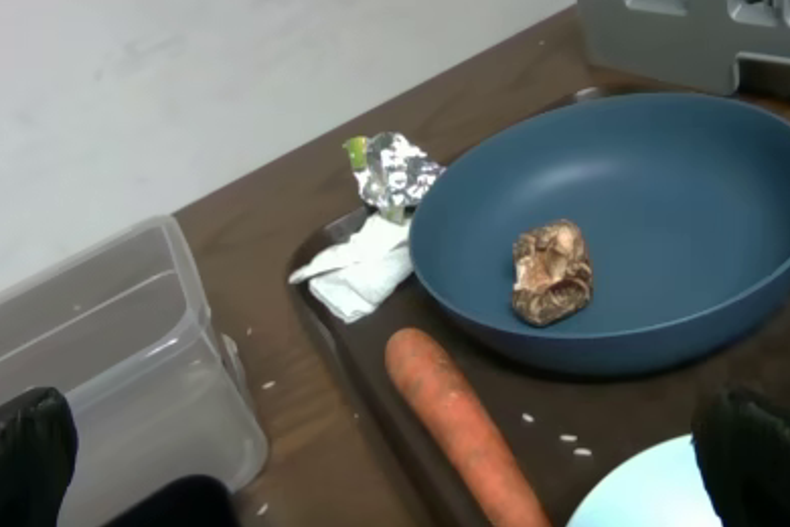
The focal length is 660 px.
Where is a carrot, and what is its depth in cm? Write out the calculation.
Position in the image: (426, 375)
Edges: (448, 459), (495, 426)
Apparent size = sqrt((495 - 448)^2 + (459 - 426)^2) = 57 px
Real size: about 2.3 cm
Distance = focal length * real size / apparent size = 660 * 2.3 / 57 = 26.6 cm
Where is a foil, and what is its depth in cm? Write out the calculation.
Position in the image: (393, 169)
Edges: (363, 197), (408, 140)
Apparent size = sqrt((408 - 363)^2 + (197 - 140)^2) = 73 px
Real size: about 5.4 cm
Distance = focal length * real size / apparent size = 660 * 5.4 / 73 = 48.8 cm
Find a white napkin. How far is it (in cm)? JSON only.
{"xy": [357, 270], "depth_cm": 40.5}
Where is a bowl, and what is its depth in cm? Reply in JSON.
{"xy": [681, 175], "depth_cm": 38.0}
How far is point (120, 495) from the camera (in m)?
0.277
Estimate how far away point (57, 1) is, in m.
0.521
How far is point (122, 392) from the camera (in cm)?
26.1
